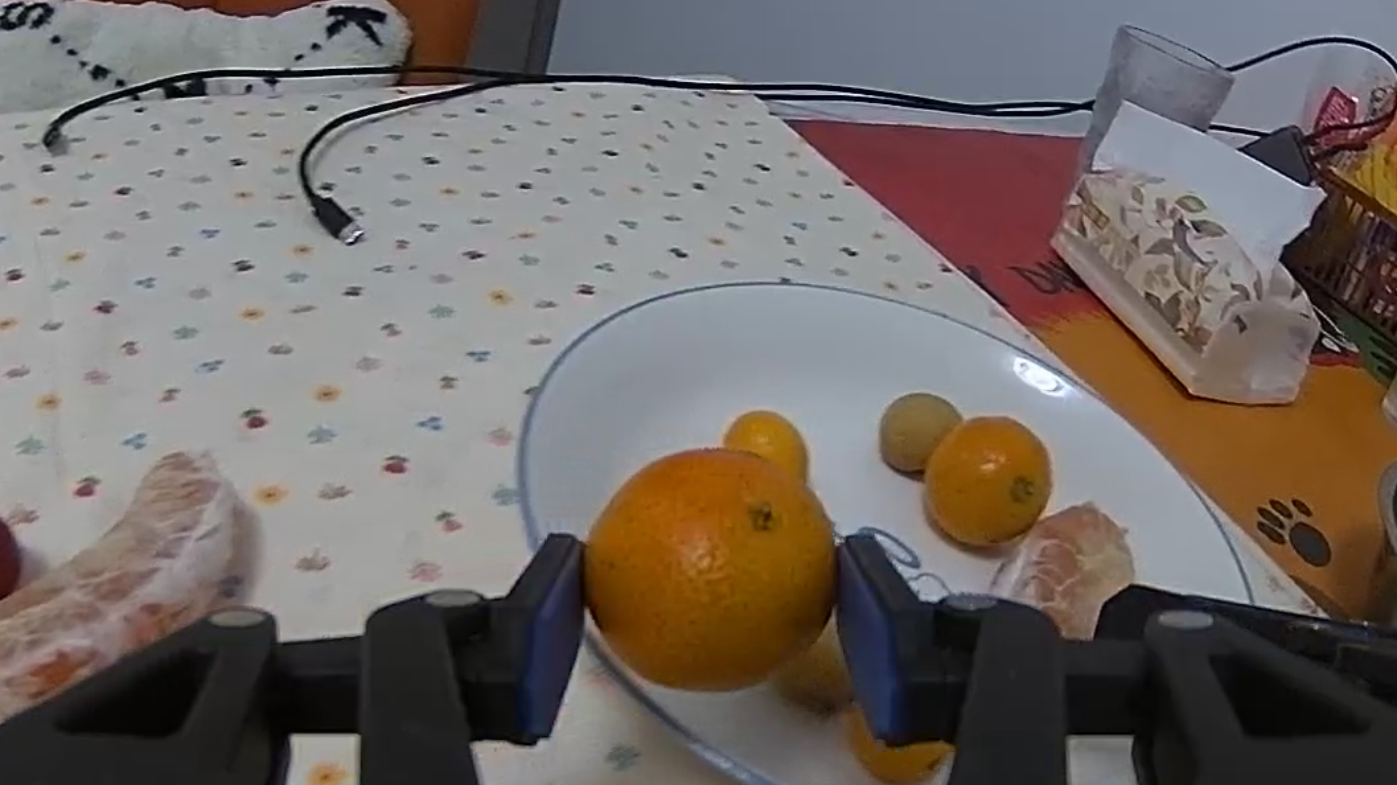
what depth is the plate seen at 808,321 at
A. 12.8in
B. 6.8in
A
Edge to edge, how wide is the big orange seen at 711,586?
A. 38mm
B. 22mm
A
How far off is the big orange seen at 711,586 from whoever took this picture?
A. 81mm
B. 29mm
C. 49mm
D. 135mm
D
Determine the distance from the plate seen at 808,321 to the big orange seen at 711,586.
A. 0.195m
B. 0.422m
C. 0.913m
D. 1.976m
A
